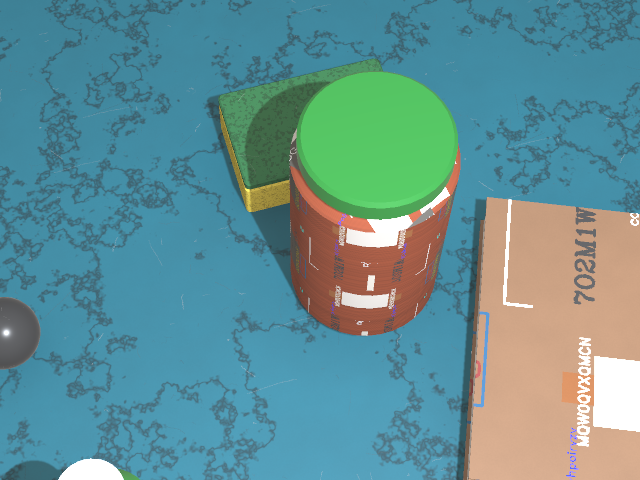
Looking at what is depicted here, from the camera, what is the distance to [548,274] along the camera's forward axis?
691 mm

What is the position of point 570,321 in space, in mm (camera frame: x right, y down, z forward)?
(138, 45, 678)

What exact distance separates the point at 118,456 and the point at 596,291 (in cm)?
27.8

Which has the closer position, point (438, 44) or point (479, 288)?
point (479, 288)

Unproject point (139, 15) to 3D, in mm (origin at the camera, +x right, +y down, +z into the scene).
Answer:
(-118, -147, 805)

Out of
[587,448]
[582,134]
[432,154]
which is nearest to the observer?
[432,154]

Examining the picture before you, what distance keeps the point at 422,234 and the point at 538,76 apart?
9.04 inches

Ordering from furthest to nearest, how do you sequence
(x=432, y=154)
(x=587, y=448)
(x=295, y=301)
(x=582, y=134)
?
(x=582, y=134), (x=295, y=301), (x=587, y=448), (x=432, y=154)

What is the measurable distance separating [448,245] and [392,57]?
5.47 inches

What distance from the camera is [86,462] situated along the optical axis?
1.727 ft

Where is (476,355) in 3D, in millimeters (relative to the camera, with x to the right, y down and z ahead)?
(88, 65, 690)

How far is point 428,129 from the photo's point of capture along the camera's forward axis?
1.935 feet

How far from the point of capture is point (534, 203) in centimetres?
71.2

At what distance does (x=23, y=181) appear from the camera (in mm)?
746

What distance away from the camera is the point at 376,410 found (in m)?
0.682

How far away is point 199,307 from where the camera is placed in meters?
0.710

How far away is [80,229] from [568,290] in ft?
0.939

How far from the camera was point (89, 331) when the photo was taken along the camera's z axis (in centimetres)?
70.2

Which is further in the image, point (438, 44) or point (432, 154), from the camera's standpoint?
point (438, 44)

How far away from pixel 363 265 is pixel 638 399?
0.169m

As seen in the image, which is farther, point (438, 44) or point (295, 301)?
point (438, 44)

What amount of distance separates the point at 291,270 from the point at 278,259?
2.3 cm

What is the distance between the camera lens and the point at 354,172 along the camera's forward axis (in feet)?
1.896
